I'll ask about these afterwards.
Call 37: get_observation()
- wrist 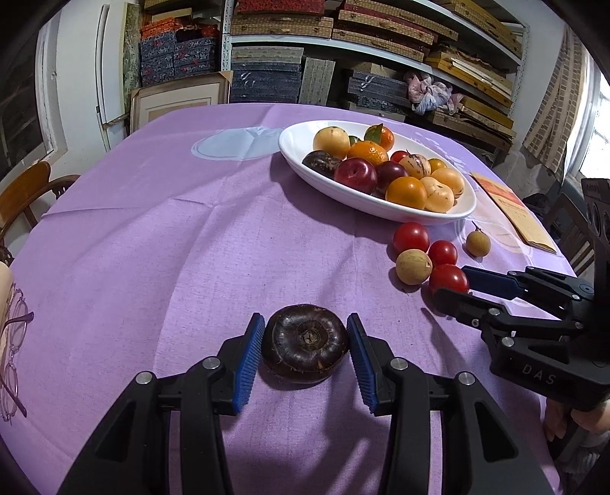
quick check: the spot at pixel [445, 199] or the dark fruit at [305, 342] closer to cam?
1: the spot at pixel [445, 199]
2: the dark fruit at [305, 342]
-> 2
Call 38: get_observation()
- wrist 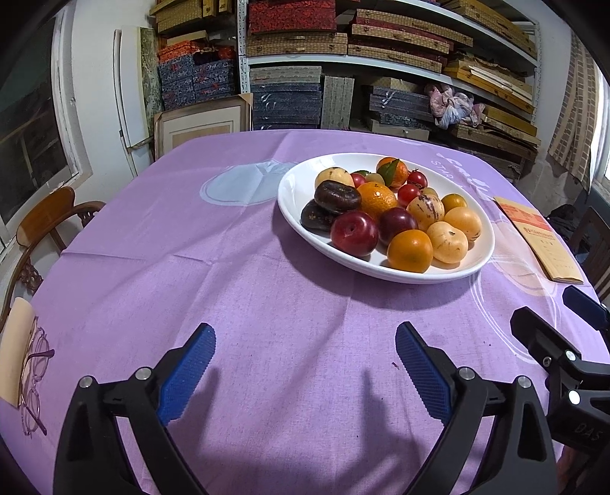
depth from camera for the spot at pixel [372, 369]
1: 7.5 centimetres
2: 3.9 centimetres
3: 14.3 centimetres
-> 3
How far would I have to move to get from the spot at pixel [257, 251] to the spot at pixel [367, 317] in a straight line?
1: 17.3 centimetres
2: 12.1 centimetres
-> 2
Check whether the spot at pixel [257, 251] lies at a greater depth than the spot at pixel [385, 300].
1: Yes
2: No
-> 1
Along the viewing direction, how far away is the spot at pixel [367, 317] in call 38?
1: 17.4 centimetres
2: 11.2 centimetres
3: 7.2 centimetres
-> 1
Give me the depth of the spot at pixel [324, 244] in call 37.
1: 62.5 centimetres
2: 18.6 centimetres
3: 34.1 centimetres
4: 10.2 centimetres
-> 2
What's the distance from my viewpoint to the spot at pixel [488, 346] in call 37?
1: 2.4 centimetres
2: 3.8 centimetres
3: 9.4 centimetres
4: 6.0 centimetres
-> 3
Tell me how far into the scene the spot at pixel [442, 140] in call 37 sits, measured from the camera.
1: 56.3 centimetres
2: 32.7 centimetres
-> 1
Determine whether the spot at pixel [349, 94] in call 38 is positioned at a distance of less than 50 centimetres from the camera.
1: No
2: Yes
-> 1
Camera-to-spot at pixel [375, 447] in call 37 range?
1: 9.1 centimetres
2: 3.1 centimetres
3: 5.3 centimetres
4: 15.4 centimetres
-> 1
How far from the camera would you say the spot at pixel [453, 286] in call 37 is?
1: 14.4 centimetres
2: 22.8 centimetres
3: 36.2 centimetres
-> 1
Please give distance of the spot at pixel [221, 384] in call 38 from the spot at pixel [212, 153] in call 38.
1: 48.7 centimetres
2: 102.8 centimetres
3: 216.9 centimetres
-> 1
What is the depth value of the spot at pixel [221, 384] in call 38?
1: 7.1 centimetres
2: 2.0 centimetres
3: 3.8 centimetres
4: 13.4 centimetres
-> 4
